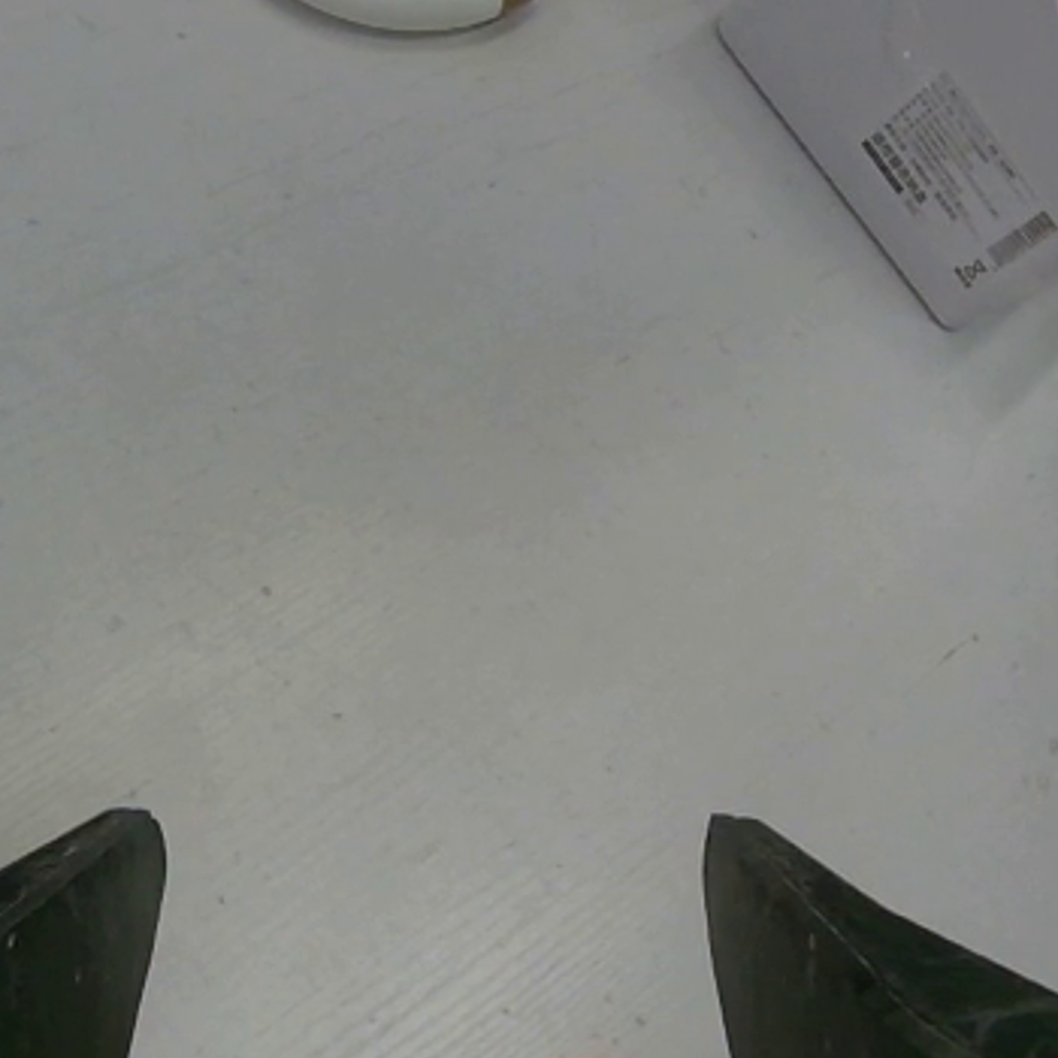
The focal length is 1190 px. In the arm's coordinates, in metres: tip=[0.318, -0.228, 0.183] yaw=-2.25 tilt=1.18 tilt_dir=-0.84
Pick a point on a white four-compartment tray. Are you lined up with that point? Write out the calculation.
White four-compartment tray: pixel (947, 185)
Going straight down, the gripper lands at: (205, 934)
Offset right in the image ≈ 0.222 m
Offset up in the image ≈ 0.251 m
Image right, in the arm's axes = (cos(yaw), sin(yaw)) = (cos(-2.25), sin(-2.25)) = (-0.628, -0.778)
Image up, in the arm's axes = (-sin(yaw), cos(yaw)) = (0.778, -0.628)
Move = offset right · image right + offset up · image up = 0.222 · (-0.628, -0.778) + 0.251 · (0.778, -0.628) = (0.056, -0.330) m
Goal = tip + move = (0.318, -0.228) + (0.056, -0.330) = (0.374, -0.558) m
Distance to move = √(0.056² + (-0.330)²) = 0.335 m
Lined up (within 0.02 m)? 0.335 ≥ 0.02, so no
